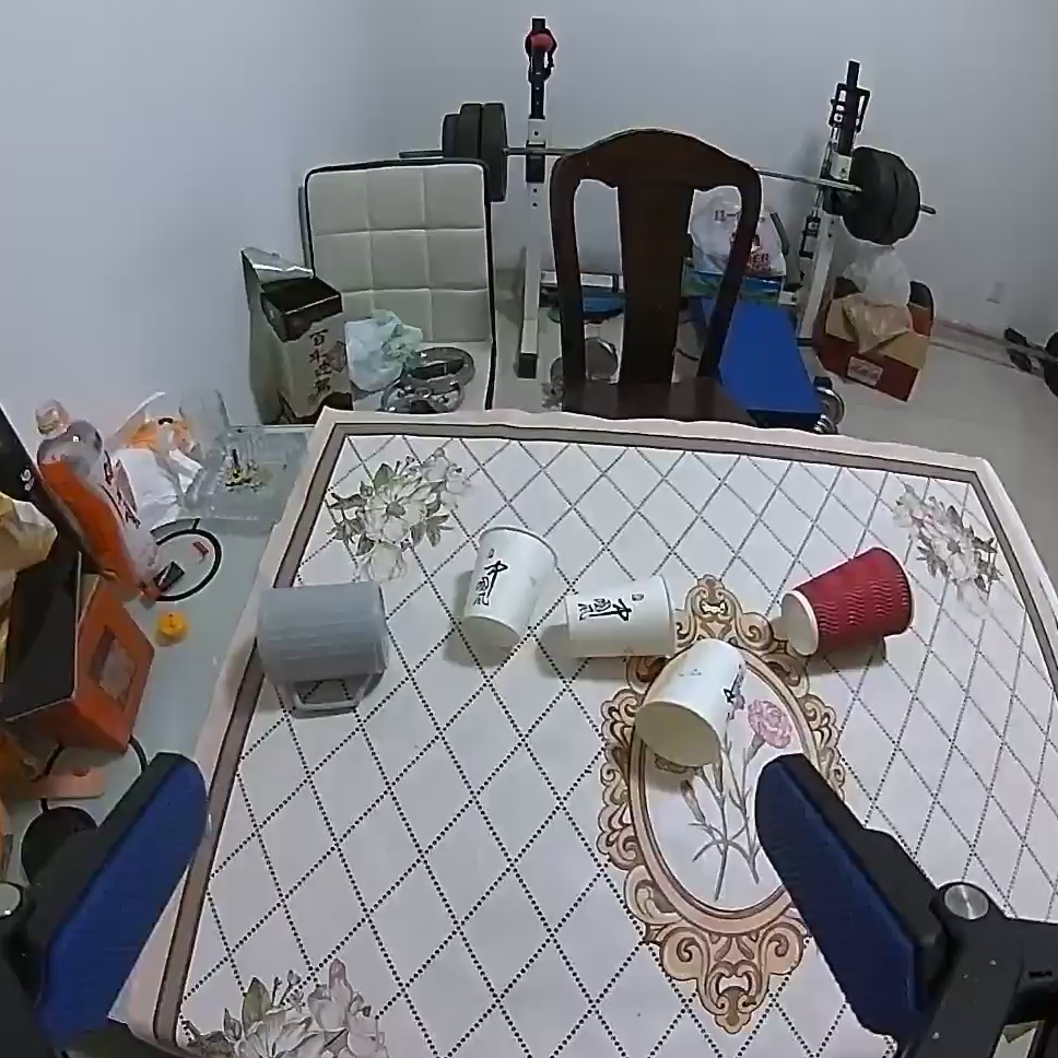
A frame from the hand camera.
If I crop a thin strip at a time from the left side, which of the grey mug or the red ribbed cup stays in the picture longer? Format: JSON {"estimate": "the red ribbed cup"}
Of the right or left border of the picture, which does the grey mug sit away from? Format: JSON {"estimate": "right"}
